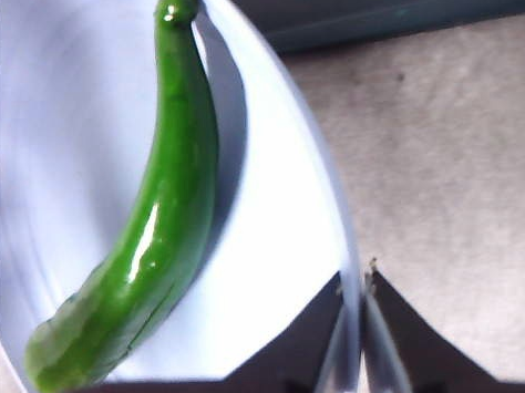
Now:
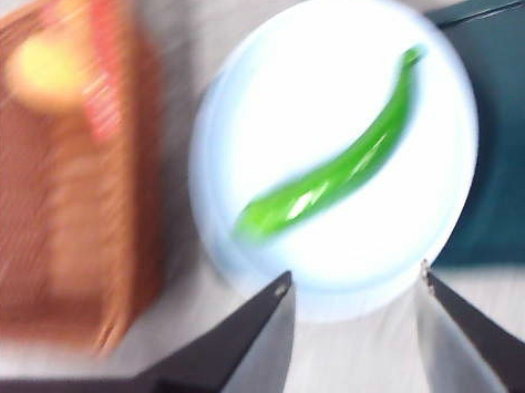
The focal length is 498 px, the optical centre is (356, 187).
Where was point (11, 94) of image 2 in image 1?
out of view
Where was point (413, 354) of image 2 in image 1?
[474, 131]
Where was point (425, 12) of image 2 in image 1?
out of view
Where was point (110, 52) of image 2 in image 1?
out of view
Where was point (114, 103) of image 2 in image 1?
out of view
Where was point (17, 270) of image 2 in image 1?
out of view
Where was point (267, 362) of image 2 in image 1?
on the gripper
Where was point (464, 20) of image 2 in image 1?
out of view
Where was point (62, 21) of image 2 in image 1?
out of view
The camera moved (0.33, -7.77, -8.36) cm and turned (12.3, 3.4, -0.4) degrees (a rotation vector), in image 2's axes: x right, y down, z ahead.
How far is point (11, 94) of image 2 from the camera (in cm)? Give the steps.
Match in image 1: out of view, so can't triangulate
Depth by eye ≈ 43.9 cm
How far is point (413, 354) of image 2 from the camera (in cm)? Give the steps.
Match in image 1: (474, 131)
Lens distortion: small
With the camera's turn undone = (474, 131) rotated by (-12.3, -3.4, 0.4) degrees = (443, 239)
Disparity in y = 239 - 354 = -115 px
Pixels from centre = 239 - 187 = 52 px
Depth = (focal length × move down - pixels from centre × move ahead) / disparity = (498 × (-7.77) - 52 × (-8.36)) / (-115) = (-3869.46 - (-434.72)) / (-115) = -3434.74 / (-115) = 29.9 cm
